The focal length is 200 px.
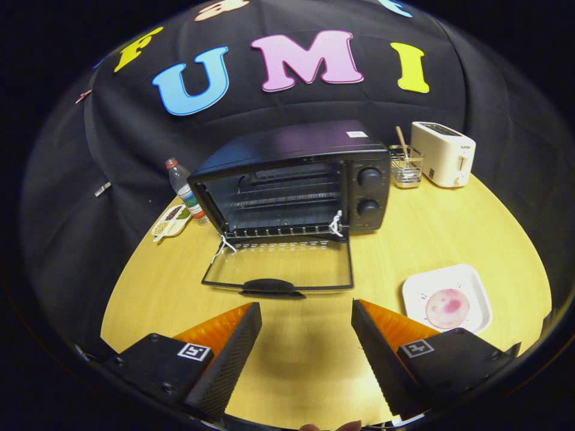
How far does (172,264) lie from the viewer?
0.432 metres

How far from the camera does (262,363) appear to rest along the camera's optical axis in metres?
0.218

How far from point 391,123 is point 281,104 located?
416 mm

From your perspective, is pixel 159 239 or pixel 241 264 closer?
pixel 241 264

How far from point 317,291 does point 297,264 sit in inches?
2.81

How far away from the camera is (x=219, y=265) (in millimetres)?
390

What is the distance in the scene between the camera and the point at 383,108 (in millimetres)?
557

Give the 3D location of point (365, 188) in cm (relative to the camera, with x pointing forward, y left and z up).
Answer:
(27.9, -11.7, 4.8)

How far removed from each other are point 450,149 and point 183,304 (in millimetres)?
740

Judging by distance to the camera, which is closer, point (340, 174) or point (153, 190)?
point (340, 174)

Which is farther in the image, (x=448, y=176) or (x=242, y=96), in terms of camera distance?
(x=242, y=96)

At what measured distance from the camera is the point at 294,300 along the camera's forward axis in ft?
0.966

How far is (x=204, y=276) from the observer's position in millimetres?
356

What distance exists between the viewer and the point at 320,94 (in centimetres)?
55.2

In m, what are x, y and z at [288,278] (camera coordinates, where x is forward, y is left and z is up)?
(0.331, 0.000, -0.128)

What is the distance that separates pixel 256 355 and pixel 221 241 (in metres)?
0.269

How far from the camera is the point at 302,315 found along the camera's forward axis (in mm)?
271
